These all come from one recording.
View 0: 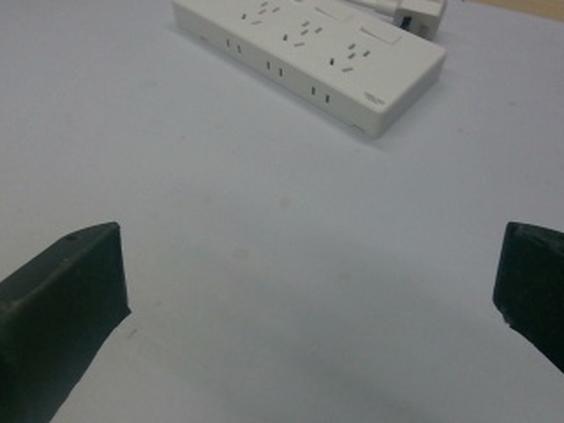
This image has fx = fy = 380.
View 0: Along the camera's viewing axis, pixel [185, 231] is 0.225 m out.
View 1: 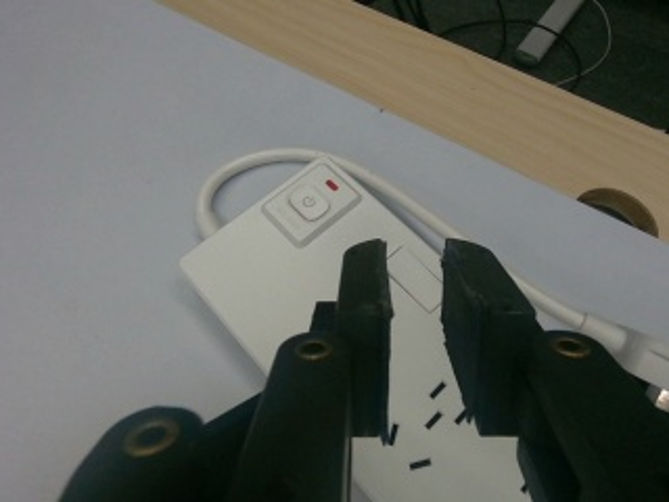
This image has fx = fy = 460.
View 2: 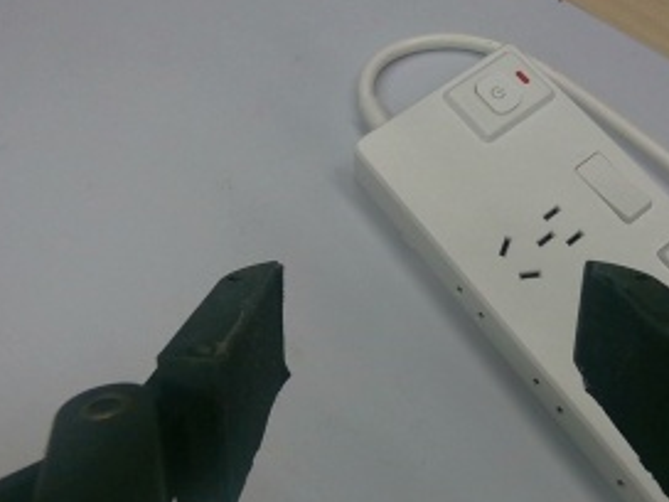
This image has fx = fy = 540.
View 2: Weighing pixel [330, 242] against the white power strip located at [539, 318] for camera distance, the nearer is the white power strip located at [539, 318].
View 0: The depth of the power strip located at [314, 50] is 0.277 m.
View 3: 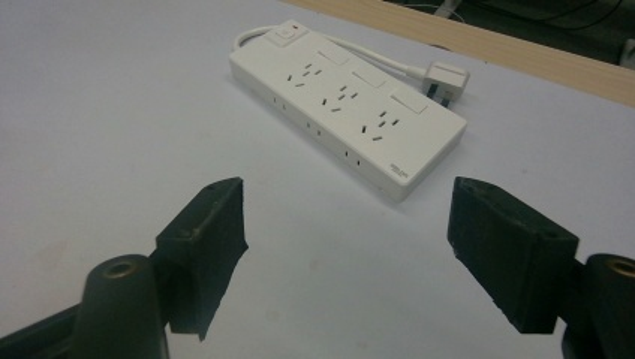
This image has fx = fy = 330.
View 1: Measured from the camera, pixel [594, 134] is 0.274 m away.
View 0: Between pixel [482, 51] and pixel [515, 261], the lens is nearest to pixel [515, 261].
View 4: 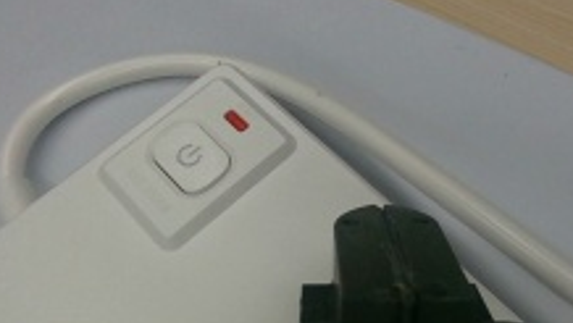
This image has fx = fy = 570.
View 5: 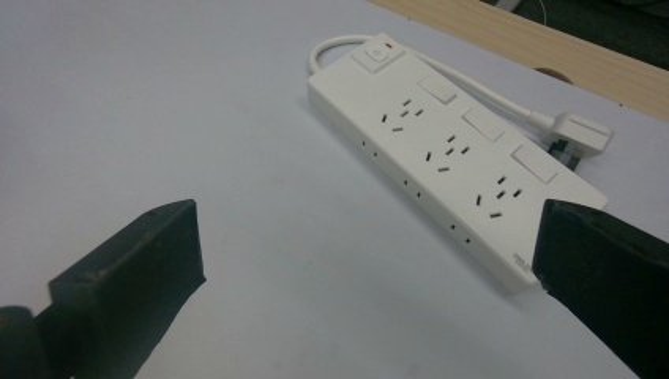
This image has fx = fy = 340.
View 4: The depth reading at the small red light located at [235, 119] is 0.137 m.
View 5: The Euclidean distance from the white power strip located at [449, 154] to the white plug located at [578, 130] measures 0.088 m.
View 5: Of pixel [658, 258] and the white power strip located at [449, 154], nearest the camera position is pixel [658, 258].
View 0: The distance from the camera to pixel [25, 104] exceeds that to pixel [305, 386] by 0.106 m.
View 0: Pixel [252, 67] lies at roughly 0.301 m from the camera.
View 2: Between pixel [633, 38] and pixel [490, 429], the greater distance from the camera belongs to pixel [633, 38].
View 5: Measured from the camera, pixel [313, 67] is 0.298 m away.
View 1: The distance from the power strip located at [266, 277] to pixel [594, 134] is 0.226 m.
